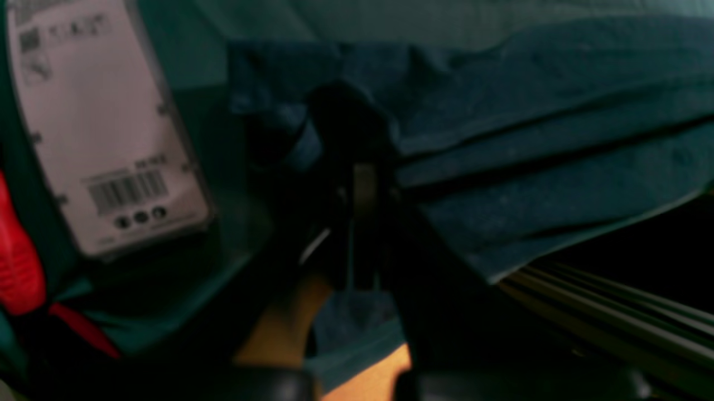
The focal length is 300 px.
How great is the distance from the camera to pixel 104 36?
4.18 inches

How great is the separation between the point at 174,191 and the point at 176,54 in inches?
2.31

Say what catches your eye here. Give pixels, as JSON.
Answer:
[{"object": "T-shirt", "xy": [502, 139]}]

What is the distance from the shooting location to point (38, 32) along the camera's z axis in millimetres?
99

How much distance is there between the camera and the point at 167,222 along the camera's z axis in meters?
0.12

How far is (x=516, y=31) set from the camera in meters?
0.18

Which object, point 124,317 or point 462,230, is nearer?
point 124,317

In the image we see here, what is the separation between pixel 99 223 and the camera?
0.12m

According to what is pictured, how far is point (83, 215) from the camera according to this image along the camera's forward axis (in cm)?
11.4

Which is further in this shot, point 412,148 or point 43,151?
point 412,148

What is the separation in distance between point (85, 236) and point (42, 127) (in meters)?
0.04

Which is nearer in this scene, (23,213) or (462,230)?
(23,213)

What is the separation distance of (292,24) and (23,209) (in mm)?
134

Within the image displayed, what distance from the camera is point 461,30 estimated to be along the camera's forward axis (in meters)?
0.17

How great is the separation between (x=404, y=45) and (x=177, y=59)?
0.352 ft

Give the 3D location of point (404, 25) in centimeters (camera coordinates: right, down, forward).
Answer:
(2.2, -9.4, 15.9)

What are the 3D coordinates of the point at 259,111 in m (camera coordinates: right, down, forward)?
(-0.047, -0.042, 0.138)

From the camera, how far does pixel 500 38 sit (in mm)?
179
